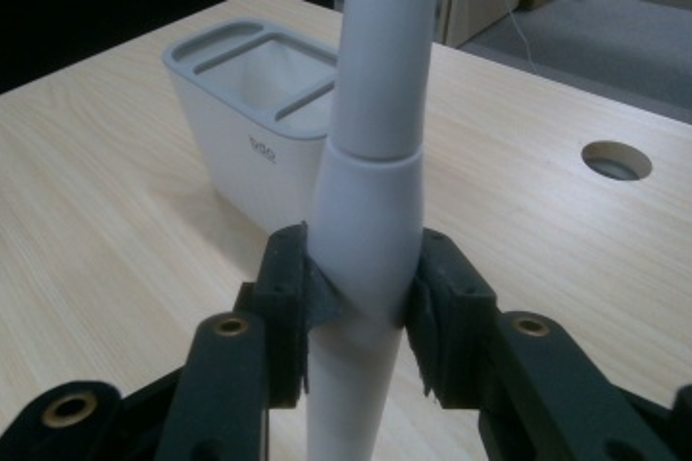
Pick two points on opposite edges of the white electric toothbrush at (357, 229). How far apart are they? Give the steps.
Physical span ≈ 2.3 cm
Edge pixels: (310, 226), (420, 233)
Span in the image = √((420 - 310)² + (233 - 226)²) = 110 px
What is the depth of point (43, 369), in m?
0.250
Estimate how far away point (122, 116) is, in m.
0.423
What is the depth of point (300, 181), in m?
0.216
